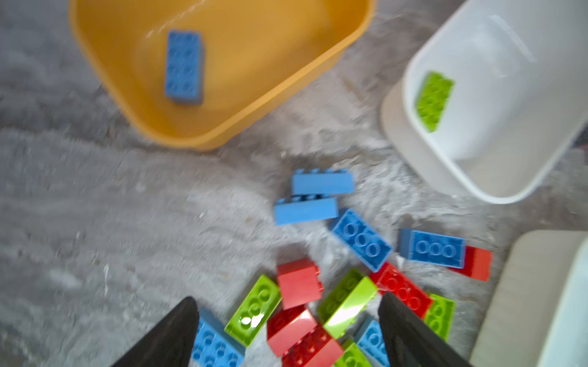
1. how far from the legos are the gripper tips right now
[mm] Digits only.
154
